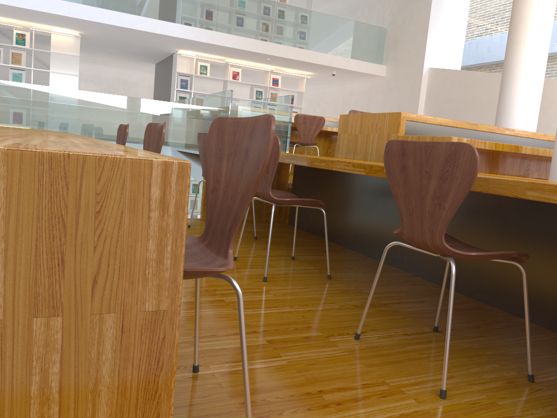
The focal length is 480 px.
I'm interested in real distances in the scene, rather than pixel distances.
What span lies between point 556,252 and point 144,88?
12.6 metres

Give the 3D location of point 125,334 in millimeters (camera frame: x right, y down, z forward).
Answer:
(-151, 124, 476)

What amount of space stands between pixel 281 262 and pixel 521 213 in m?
1.25

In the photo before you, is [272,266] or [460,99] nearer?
[272,266]

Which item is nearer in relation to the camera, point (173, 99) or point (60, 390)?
point (60, 390)

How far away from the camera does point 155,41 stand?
8617 mm

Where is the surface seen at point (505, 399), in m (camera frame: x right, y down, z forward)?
(0.63, 0.53, 1.34)

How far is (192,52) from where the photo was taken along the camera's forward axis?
30.8ft

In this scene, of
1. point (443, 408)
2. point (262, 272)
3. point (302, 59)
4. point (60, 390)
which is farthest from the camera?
point (302, 59)

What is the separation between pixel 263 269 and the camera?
2.53 m

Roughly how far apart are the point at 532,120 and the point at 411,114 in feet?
8.92

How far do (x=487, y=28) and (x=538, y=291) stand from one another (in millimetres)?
7411

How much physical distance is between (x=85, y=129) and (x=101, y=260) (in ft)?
10.8

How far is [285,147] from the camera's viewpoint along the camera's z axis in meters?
4.29

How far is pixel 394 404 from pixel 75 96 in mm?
7700

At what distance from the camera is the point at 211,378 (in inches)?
51.2

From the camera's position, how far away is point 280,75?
10413mm

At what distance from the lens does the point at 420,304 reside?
2.17 m

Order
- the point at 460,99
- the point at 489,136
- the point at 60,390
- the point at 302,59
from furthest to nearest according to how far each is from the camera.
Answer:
the point at 302,59 → the point at 460,99 → the point at 489,136 → the point at 60,390

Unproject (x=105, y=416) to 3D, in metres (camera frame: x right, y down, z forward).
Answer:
(-0.17, 0.21, 0.48)

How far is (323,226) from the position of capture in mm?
3611

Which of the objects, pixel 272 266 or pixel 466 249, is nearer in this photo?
pixel 466 249

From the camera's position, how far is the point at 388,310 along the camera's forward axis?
2.03 m
